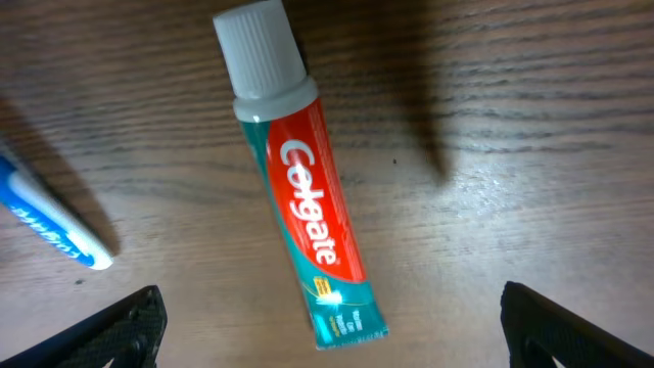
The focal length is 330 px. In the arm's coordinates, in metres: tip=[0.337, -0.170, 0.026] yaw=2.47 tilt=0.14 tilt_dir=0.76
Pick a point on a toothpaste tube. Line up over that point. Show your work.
Toothpaste tube: at (301, 194)
Spot straight below the gripper: (324, 264)
Error right in the picture ≈ -0.007 m
Error up in the picture ≈ 0.029 m
Picture right, in the arm's axes = (cos(yaw), sin(yaw)) = (cos(2.47), sin(2.47)) = (-0.783, 0.622)
Picture up, in the arm's axes = (-sin(yaw), cos(yaw)) = (-0.622, -0.783)
Move = error right × picture right + error up × picture up = -0.007 × (-0.783, 0.622) + 0.029 × (-0.622, -0.783) = (-0.013, -0.027) m
New position = tip + move = (0.337, -0.170) + (-0.013, -0.027) = (0.324, -0.197) m
Length of the move = √((-0.013)² + (-0.027)²) = 0.030 m
Lined up before moving (within 0.02 m)? 0.030 ≥ 0.02, so no
